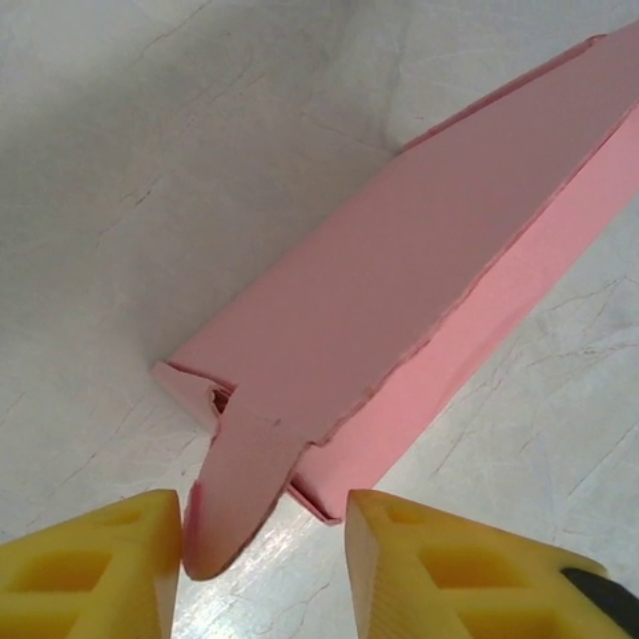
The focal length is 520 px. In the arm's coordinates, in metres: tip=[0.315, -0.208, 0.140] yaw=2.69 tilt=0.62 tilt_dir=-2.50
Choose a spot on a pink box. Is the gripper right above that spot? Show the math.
Pink box: pixel (329, 365)
Going straight down, the gripper lands at: (263, 519)
Offset right in the image ≈ 0.010 m
Offset up in the image ≈ 0.027 m
Image right, in the arm's axes = (cos(yaw), sin(yaw)) = (cos(2.69), sin(2.69)) = (-0.900, 0.436)
Image up, in the arm's axes = (-sin(yaw), cos(yaw)) = (-0.436, -0.900)
Move = offset right × image right + offset up × image up = 0.010 × (-0.900, 0.436) + 0.027 × (-0.436, -0.900) = (-0.021, -0.020) m
Target = tip + move = (0.315, -0.208) + (-0.021, -0.020) = (0.294, -0.228) m
Distance to move = √((-0.021)² + (-0.020)²) = 0.029 m
Lined up (within 0.02 m)? 0.029 ≥ 0.02, so no
